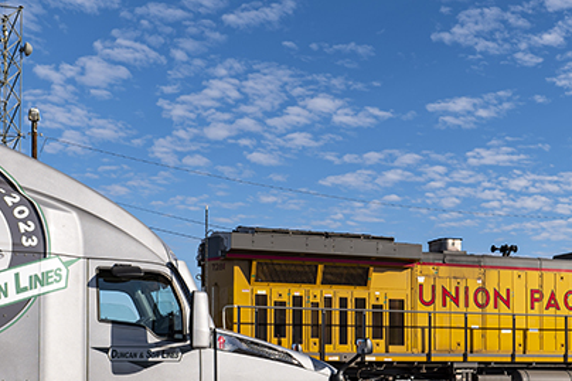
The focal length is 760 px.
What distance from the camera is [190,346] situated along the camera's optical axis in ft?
20.9

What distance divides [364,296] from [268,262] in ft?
6.97

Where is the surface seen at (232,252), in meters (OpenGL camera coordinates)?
(-0.98, -1.18, -14.28)

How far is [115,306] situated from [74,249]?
1.85 feet

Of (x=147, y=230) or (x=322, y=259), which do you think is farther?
(x=322, y=259)

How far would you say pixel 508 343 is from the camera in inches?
625

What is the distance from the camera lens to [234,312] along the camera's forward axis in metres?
14.1

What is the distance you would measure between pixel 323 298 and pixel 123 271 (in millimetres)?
8885

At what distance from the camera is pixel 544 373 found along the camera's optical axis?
51.2 ft

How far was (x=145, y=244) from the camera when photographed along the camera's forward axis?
6.51 metres

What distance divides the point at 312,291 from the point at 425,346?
2603 mm

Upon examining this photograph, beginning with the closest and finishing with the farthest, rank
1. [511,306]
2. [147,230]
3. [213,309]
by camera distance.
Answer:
[147,230]
[213,309]
[511,306]

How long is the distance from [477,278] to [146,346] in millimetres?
11031

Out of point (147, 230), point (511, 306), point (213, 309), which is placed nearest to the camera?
point (147, 230)

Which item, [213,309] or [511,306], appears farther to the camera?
[511,306]

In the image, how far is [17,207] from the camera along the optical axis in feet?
19.8

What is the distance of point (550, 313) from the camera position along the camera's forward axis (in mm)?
16327

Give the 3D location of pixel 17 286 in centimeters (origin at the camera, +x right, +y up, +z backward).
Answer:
(-204, -74, -592)

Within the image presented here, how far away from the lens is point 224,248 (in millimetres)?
14355

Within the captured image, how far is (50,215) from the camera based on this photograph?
6146 mm

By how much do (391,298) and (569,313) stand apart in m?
4.43

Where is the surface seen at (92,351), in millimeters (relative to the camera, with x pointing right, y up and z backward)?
(-1542, -1300, -6144)
